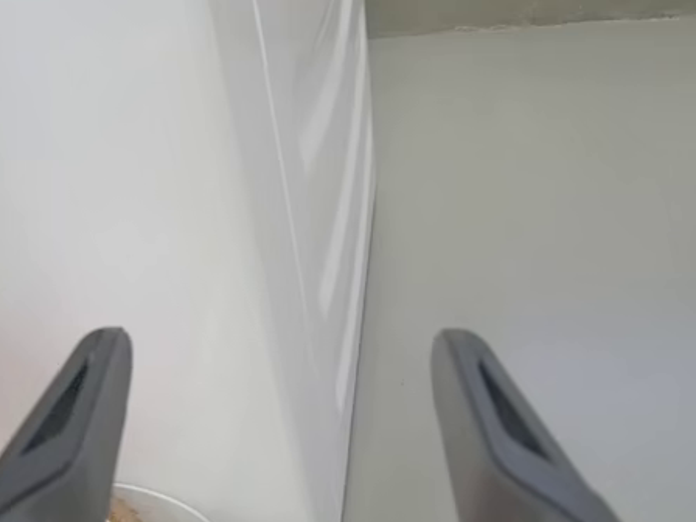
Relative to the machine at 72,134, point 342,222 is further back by 10.6 inches.
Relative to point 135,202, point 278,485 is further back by 4.7 inches.
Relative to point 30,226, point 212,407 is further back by 2.6 inches.
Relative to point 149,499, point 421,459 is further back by 6.5 inches.
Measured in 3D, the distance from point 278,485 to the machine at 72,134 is 8.6 inches.
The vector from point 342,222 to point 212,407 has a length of 8.1 inches.
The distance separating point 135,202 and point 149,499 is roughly 8.0 inches.
